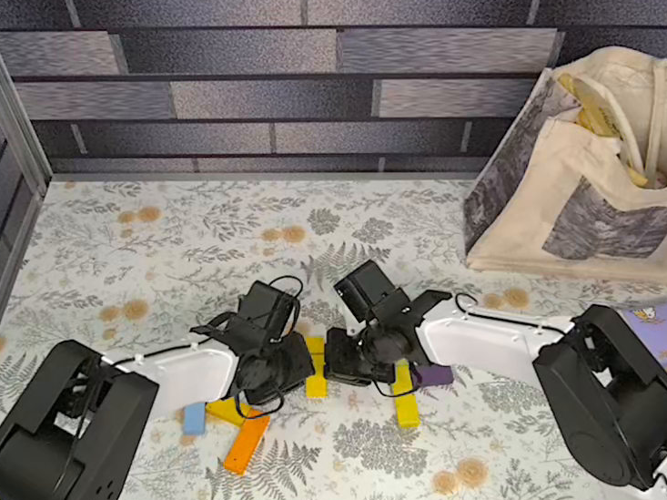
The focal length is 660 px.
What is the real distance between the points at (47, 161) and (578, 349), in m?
1.030
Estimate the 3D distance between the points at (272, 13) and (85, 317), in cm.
55.9
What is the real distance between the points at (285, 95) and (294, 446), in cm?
58.3
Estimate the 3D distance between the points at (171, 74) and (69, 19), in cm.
17.3
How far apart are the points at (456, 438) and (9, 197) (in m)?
0.874
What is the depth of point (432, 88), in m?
1.133
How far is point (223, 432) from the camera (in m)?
0.927
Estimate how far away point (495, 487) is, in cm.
87.6
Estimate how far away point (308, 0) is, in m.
1.008
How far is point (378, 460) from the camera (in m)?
0.896
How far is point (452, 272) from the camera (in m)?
1.104
